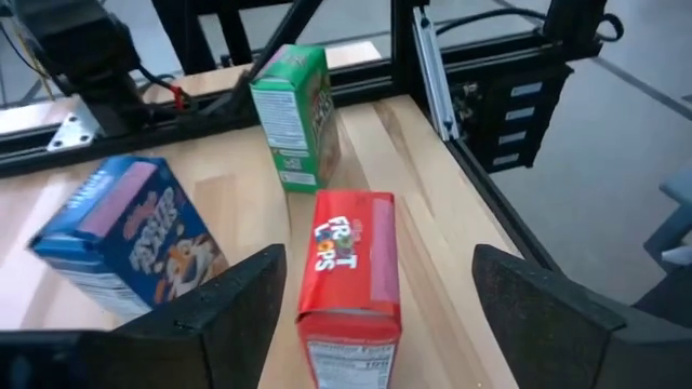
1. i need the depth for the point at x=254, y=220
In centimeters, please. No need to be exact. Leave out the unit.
34
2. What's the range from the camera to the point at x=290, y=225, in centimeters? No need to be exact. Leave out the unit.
33
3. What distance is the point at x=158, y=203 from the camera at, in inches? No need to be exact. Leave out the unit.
8
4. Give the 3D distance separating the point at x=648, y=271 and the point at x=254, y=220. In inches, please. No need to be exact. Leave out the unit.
53
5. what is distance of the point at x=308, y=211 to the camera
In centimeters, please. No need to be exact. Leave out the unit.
34
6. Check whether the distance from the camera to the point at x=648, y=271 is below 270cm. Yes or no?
Yes
